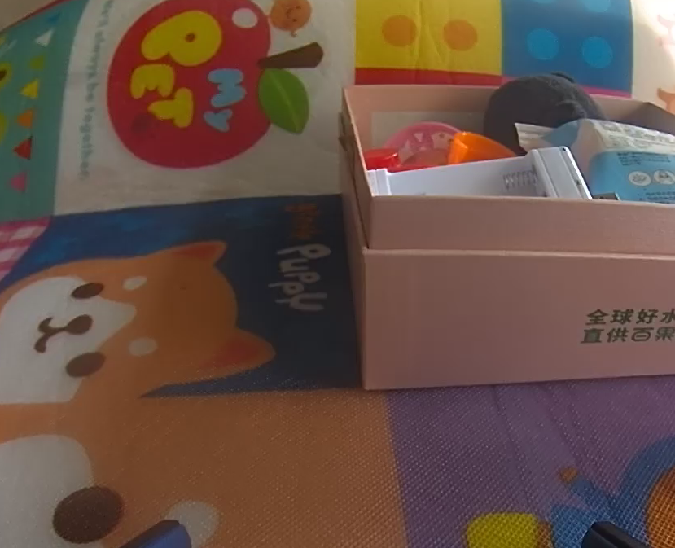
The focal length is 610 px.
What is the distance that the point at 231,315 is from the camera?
0.250 meters

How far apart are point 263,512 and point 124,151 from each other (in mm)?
294

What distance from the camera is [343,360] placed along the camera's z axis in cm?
22.0

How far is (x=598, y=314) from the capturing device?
0.618ft

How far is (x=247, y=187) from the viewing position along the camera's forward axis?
1.258ft

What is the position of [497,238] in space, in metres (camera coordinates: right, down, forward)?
(0.047, -0.011, 0.177)

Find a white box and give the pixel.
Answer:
[464,181]

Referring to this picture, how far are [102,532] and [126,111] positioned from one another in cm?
30.4

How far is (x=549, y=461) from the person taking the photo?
169 mm

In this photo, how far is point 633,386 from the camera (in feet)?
0.649

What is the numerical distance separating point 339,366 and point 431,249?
6.1 cm

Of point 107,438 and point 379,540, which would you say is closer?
point 379,540

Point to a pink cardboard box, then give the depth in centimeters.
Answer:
[594, 319], 18.9 centimeters

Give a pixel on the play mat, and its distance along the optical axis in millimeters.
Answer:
(220, 466), 174 millimeters

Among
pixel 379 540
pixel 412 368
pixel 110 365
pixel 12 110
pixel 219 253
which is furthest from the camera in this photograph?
pixel 12 110

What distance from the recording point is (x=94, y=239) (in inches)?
13.13

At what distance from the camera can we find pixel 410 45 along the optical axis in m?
0.387

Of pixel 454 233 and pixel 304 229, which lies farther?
pixel 304 229

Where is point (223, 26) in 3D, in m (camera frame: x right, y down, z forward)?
(-0.078, -0.170, 0.386)

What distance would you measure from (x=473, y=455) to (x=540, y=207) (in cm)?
7.7
